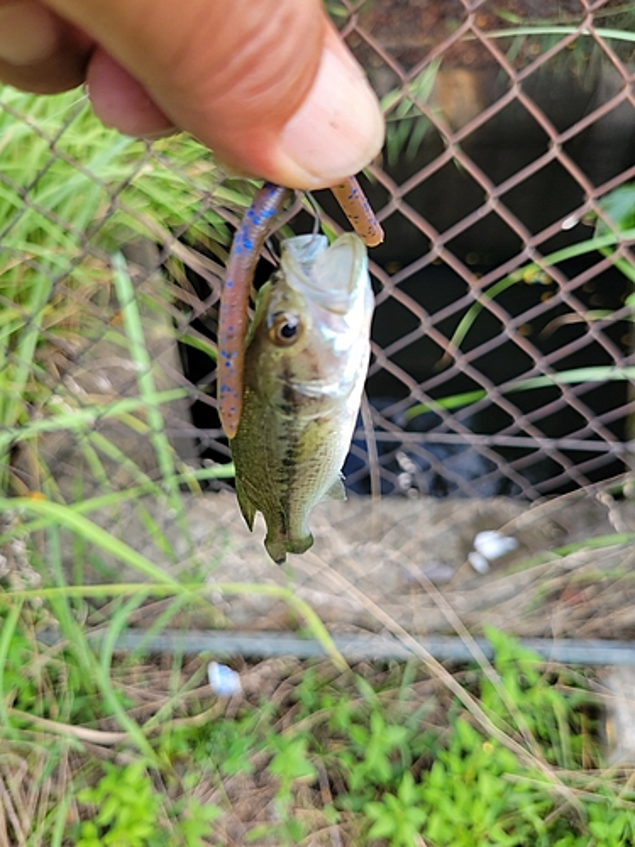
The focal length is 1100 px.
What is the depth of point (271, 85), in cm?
18.2
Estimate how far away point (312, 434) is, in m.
0.215
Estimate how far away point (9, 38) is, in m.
0.225
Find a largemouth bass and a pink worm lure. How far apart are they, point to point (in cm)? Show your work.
Largemouth bass: at (302, 387), depth ≈ 20.7 cm
Pink worm lure: at (246, 275), depth ≈ 17.5 cm
Difference in the image plane ≈ 1.9 cm
Depth difference = 20.7 - 17.5 = 3.2 cm
Distance = √(difference in the image plane² + depth difference²) = √(1.9² + 3.2²) = 3.7 cm
